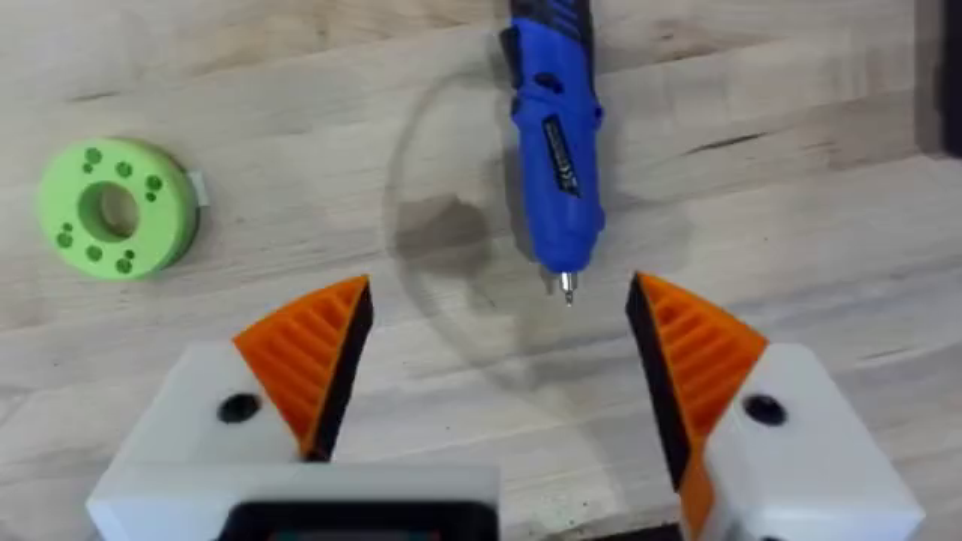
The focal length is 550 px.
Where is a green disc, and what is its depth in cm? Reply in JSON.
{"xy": [117, 248], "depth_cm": 34.6}
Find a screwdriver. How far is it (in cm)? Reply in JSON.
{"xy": [549, 35], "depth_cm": 31.3}
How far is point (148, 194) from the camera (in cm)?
34.0
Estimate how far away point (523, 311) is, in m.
0.382
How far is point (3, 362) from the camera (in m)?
0.378
